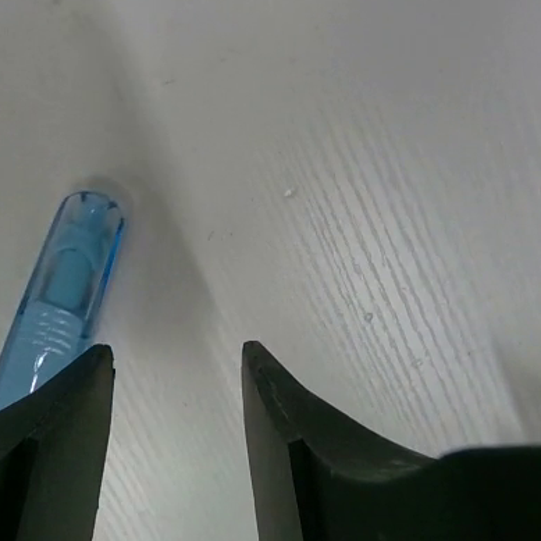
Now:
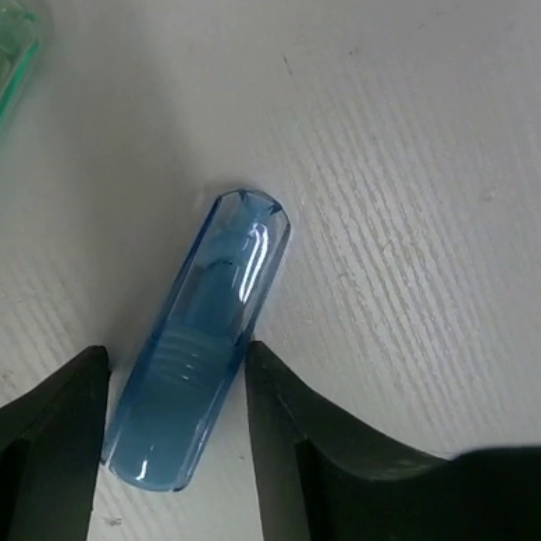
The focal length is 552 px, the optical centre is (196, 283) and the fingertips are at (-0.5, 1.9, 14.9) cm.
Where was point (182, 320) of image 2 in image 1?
[42, 298]
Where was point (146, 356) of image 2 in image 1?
[16, 329]
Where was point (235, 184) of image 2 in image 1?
[82, 188]
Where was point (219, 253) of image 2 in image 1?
[67, 243]
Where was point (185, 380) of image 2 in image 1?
[46, 348]
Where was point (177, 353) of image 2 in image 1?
[38, 326]
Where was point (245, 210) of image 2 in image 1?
[86, 208]
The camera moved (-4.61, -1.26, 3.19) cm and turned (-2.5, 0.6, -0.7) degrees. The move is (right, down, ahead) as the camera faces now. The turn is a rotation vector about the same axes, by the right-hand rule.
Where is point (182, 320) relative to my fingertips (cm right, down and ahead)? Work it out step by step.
Match in image 1: (42, 298)
Lens distortion: small
Corrected for the turn = (42, 298) rotated by (2.5, -0.6, 0.7) degrees = (36, 272)
Disparity in x = 36 - 182 = -146 px
Pixels from centre = 36 - 196 = -160 px
Depth = (focal length × move right - pixels from centre × move ahead) / disparity = (552 × (-4.61) - (-160) × 3.19) / (-146) = (-2544.72 - (-510.4)) / (-146) = -2034.32 / (-146) = 13.9 cm
Right of the camera = (x - centre x) × depth / focal length = (182 - 196) × 13.9 / 552 = -0.4 cm
Down from the camera = (y - centre y) × depth / focal length = (320 - 283) × 13.9 / 552 = 0.9 cm
From the fingertips = (right, down, depth) - fingertips = (-0.4, 0.9, 13.9) - (-0.5, 1.9, 14.9) = (0.1, -1.0, -1.0) cm
Is that point where the fingertips would close? maybe
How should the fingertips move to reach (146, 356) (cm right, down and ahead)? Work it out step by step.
Match in image 1: (16, 329)
Lens distortion: small
Corrected for the turn = (16, 329) rotated by (2.5, -0.6, 0.7) degrees = (10, 303)
Disparity in x = 10 - 146 = -136 px
Pixels from centre = 10 - 196 = -186 px
Depth = (focal length × move right - pixels from centre × move ahead) / disparity = (552 × (-4.61) - (-186) × 3.19) / (-136) = (-2544.72 - (-593.34)) / (-136) = -1951.38 / (-136) = 14.3 cm
Right of the camera = (x - centre x) × depth / focal length = (146 - 196) × 14.3 / 552 = -1.3 cm
Down from the camera = (y - centre y) × depth / focal length = (356 - 283) × 14.3 / 552 = 1.9 cm
From the fingertips = (right, down, depth) - fingertips = (-1.3, 1.9, 14.3) - (-0.5, 1.9, 14.9) = (-0.8, 0.0, -0.6) cm
Is that point where the fingertips would close? yes
